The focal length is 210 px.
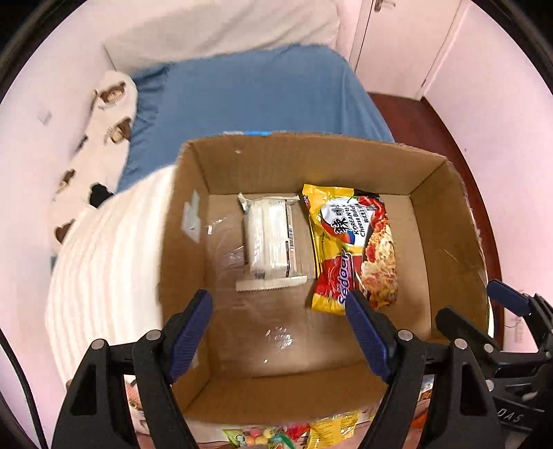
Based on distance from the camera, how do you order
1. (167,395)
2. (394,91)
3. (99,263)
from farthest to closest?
(394,91) → (99,263) → (167,395)

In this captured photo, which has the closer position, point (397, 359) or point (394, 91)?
point (397, 359)

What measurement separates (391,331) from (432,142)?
6.770ft

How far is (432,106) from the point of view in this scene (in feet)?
4.540

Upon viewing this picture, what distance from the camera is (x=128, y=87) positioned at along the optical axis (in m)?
0.506

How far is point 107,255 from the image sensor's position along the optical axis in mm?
193

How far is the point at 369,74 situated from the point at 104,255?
199.6 cm

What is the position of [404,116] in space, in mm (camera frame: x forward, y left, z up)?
(1489, -1175, 1073)

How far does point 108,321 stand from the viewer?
0.165 metres

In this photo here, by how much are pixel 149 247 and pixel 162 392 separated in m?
0.194

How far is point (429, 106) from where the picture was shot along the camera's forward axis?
141.8 cm

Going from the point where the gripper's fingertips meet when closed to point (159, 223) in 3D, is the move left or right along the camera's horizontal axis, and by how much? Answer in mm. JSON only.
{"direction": "left", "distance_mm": 134}

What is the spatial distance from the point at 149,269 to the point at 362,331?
20.5cm

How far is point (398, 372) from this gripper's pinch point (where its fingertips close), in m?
0.091

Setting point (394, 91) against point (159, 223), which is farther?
point (394, 91)

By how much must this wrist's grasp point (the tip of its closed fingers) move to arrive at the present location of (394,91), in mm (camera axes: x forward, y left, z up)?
(1309, -1109, 1369)

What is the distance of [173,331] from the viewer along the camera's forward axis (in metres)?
0.072

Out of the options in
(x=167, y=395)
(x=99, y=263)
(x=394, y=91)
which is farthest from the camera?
(x=394, y=91)

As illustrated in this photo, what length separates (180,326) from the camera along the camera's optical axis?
7.5 cm

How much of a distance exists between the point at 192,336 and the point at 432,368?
0.102m

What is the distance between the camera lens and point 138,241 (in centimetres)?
20.4

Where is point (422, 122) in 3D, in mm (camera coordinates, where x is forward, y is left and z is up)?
(1484, -1404, 1057)

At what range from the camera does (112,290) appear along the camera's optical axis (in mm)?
177

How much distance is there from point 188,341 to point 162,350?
1.4 cm

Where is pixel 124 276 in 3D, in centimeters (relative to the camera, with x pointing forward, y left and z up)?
(18.5, 16.7, -4.9)

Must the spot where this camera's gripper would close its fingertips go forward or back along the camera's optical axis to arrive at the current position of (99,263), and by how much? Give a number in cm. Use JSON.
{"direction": "forward", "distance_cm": 5.7}
